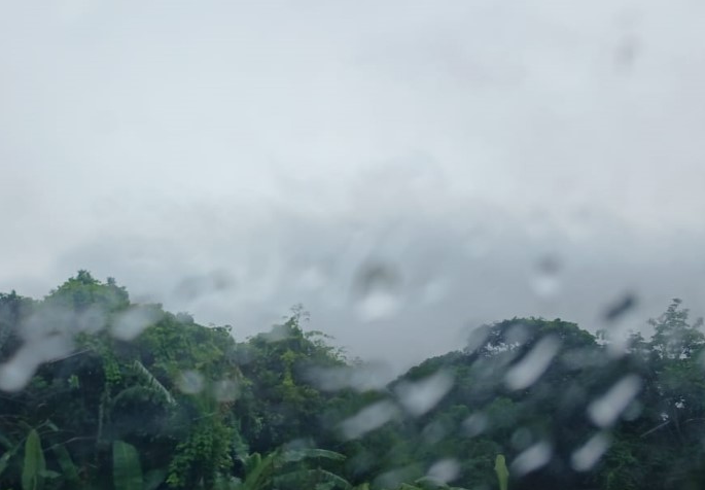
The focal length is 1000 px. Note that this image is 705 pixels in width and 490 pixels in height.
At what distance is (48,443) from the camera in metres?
18.4

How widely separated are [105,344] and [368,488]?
5.91 m

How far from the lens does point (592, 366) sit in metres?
27.3

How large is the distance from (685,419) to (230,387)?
1218 cm

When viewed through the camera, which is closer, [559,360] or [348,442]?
[348,442]

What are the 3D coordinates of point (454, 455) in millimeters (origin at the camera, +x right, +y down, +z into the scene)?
(2658, 5502, 26122)

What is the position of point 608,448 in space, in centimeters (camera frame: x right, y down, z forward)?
(646, 513, 2534)

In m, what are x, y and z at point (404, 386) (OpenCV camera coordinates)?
(1.60, 4.33, 30.57)

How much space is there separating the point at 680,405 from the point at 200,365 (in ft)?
42.6

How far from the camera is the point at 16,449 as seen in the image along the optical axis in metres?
17.2

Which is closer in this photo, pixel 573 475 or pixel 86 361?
pixel 86 361

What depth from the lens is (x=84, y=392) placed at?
18696 millimetres

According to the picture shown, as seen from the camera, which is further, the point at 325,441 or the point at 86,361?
the point at 325,441

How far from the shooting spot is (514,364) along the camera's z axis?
29.2 m

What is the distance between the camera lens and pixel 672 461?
2480 cm

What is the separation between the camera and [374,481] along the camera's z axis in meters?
21.9

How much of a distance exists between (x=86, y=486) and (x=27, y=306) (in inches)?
158

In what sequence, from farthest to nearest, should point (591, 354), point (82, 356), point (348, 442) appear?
point (591, 354)
point (348, 442)
point (82, 356)

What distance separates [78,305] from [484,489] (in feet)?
37.3

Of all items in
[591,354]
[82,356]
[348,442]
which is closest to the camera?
[82,356]

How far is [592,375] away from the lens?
88.9 ft

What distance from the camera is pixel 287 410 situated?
915 inches

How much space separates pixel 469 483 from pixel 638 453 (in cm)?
433
